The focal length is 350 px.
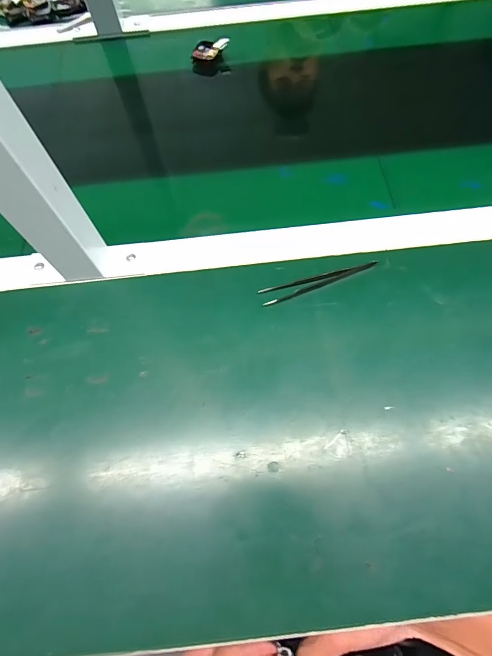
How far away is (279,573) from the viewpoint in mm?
253

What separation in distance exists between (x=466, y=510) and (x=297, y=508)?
12.7 cm

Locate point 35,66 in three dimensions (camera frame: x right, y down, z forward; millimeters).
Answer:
(-312, -388, 517)

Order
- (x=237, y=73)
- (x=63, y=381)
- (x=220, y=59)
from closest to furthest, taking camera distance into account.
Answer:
(x=63, y=381) → (x=220, y=59) → (x=237, y=73)

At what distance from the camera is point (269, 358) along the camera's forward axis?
0.32 meters

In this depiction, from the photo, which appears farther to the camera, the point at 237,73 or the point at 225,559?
the point at 237,73

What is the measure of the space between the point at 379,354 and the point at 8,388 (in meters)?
0.33

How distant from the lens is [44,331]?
0.33 meters

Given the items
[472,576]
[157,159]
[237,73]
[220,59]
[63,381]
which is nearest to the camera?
[472,576]

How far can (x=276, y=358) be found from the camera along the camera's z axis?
0.32 meters

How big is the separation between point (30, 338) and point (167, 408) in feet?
0.50

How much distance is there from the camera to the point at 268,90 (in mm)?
1062

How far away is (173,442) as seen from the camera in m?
0.29

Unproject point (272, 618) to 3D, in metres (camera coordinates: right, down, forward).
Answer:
(0.018, 0.202, 0.243)

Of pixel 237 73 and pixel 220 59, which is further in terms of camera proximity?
pixel 237 73

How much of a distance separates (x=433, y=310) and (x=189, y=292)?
231 millimetres

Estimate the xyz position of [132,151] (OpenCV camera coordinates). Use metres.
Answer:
(-0.222, -0.343, 0.680)

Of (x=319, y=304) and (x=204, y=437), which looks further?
(x=319, y=304)

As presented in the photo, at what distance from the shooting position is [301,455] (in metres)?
0.28

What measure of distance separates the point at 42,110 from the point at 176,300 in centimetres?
43.1

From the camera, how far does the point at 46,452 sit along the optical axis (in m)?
0.29

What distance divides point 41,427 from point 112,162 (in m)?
0.55

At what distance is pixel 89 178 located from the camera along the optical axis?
0.65 meters
